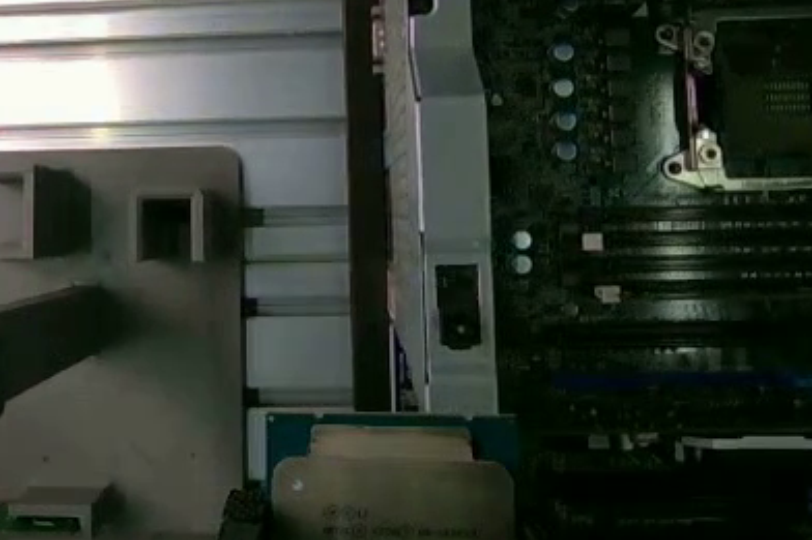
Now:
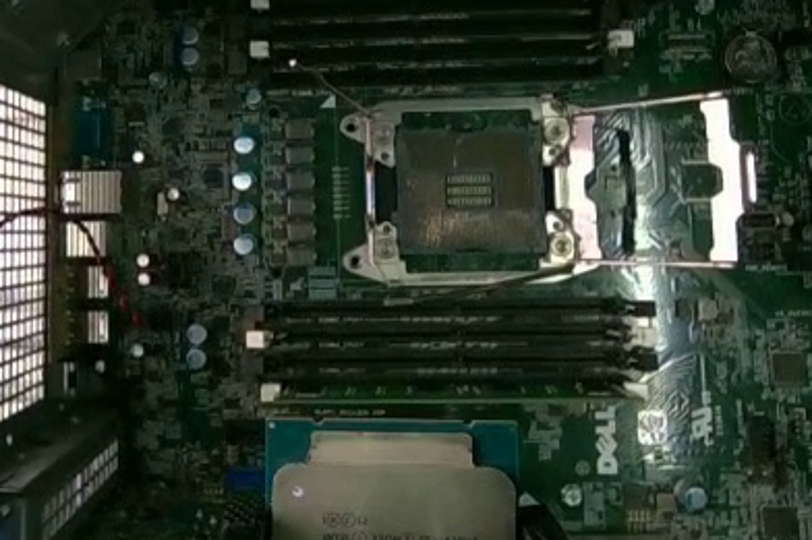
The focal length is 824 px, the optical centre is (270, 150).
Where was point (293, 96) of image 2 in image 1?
[604, 5]
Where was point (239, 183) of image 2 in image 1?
[561, 90]
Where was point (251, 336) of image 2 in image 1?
[588, 238]
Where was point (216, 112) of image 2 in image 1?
[526, 22]
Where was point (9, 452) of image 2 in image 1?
hidden
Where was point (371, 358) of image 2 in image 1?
[696, 262]
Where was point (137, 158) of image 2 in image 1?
hidden
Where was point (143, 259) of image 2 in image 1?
hidden
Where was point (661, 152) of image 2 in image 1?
out of view
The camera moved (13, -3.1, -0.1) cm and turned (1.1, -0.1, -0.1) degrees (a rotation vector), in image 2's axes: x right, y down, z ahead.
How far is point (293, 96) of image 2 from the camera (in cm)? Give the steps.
Same point in image 1: (604, 5)
Lens distortion: small
With the camera's turn undone = (604, 5) rotated by (-1.1, 0.1, 0.1) degrees = (605, 22)
Disparity in x = 605 - 293 = 312 px
Pixels from centre = 605 - 270 = 335 px
Depth = (focal length × move right - pixels from centre × move ahead) / disparity = (824 × 13 - 335 × (-0.1)) / 312 = (10712 - (-33.5)) / 312 = 10745.5 / 312 = 34.4 cm
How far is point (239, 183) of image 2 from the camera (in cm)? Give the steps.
Same point in image 1: (561, 90)
Lens distortion: small
With the camera's turn undone = (561, 90) rotated by (-1.1, 0.1, 0.1) degrees = (562, 106)
Disparity in x = 562 - 239 = 323 px
Pixels from centre = 562 - 270 = 292 px
Depth = (focal length × move right - pixels from centre × move ahead) / disparity = (824 × 13 - 292 × (-0.1)) / 323 = (10712 - (-29.2)) / 323 = 10741.2 / 323 = 33.3 cm
